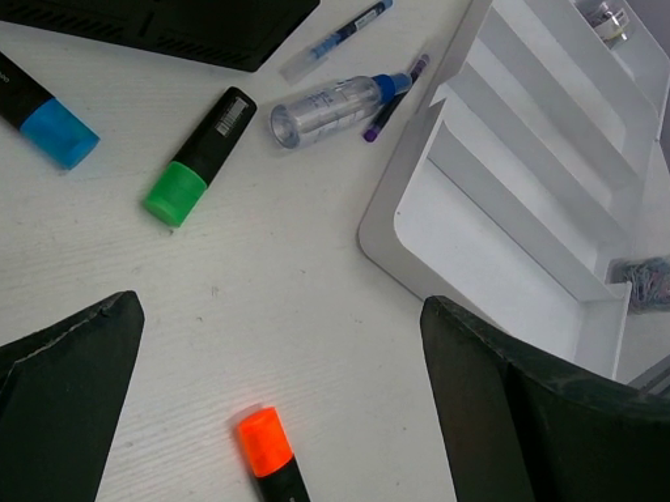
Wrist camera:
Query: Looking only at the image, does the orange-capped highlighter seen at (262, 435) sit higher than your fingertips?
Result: No
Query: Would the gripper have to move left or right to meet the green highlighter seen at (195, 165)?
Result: Left
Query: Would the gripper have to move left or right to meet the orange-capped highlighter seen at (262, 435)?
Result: Left
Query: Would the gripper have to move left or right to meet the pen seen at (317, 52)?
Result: Right
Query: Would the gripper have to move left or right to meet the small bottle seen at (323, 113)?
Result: Right
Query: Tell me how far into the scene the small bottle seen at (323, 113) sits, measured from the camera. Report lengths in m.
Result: About 0.354 m
